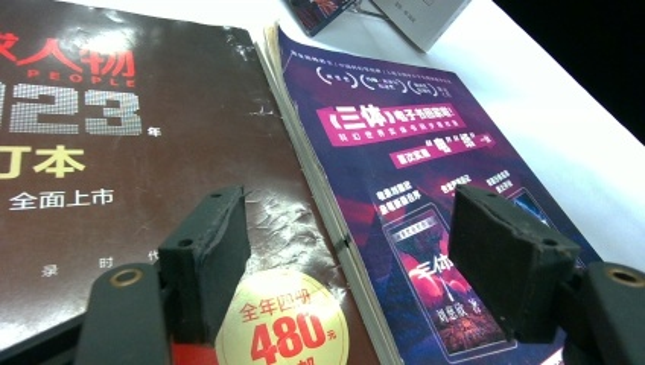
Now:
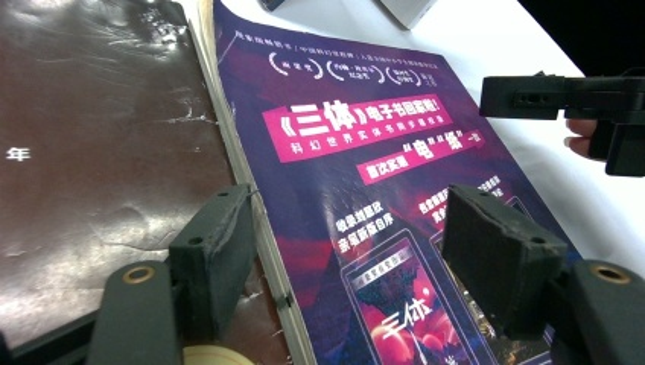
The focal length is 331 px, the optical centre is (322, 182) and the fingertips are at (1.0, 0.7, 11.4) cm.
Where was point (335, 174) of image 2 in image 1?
[373, 158]
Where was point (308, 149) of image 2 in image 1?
[351, 139]
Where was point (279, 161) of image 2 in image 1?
[331, 146]
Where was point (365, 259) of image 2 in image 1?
[401, 221]
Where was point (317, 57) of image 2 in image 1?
[352, 71]
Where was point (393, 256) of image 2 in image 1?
[422, 221]
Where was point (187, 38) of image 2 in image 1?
[254, 55]
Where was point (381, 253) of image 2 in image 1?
[412, 218]
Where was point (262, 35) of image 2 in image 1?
[310, 54]
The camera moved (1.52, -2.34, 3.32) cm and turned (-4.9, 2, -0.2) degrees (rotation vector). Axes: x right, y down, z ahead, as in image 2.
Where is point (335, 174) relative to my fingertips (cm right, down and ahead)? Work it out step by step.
In image 1: (373, 158)
Lens distortion: small
With the camera's turn undone = (373, 158) rotated by (4.9, -2, 0.2) degrees = (362, 130)
Disparity in y = 130 − 174 = -44 px
Pixels from centre = 130 − 182 = -52 px
Depth = (focal length × move down − pixels from centre × move ahead) / disparity = (331 × (-2.34) − (-52) × 3.32) / (-44) = (-774.54 − (-172.64)) / (-44) = -601.9 / (-44) = 13.7 cm
Right of the camera = (x − centre x) × depth / focal length = (335 − 322) × 13.7 / 331 = 0.5 cm
Down from the camera = (y − centre y) × depth / focal length = (174 − 182) × 13.7 / 331 = -0.3 cm
From the fingertips = (right, down, depth) − fingertips = (0.5, -0.3, 13.7) − (1.0, 0.7, 11.4) = (-0.5, -1.0, 2.3) cm
Would closing now pinch that exact spot? no
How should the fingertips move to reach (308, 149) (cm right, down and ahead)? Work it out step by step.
In image 1: (351, 139)
Lens distortion: small
With the camera's turn undone = (351, 139) rotated by (4.9, -2, 0.2) degrees = (340, 110)
Disparity in y = 110 − 149 = -39 px
Pixels from centre = 110 − 182 = -72 px
Depth = (focal length × move down − pixels from centre × move ahead) / disparity = (331 × (-2.34) − (-72) × 3.32) / (-39) = (-774.54 − (-239.04)) / (-39) = -535.5 / (-39) = 13.7 cm
Right of the camera = (x − centre x) × depth / focal length = (308 − 322) × 13.7 / 331 = -0.6 cm
Down from the camera = (y − centre y) × depth / focal length = (149 − 182) × 13.7 / 331 = -1.4 cm
From the fingertips = (right, down, depth) − fingertips = (-0.6, -1.4, 13.7) − (1.0, 0.7, 11.4) = (-1.6, -2.1, 2.3) cm
Would closing now pinch that exact spot? no
